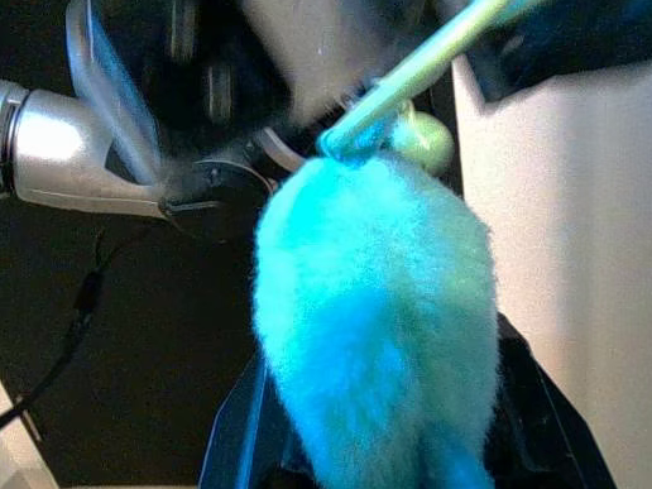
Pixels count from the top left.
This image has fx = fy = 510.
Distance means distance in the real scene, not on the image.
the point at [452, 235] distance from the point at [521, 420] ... 1.1 inches
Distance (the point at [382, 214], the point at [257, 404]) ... 1.3 inches
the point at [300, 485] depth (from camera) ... 2.6 inches
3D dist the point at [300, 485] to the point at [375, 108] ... 2.2 inches
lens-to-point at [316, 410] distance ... 2.6 inches
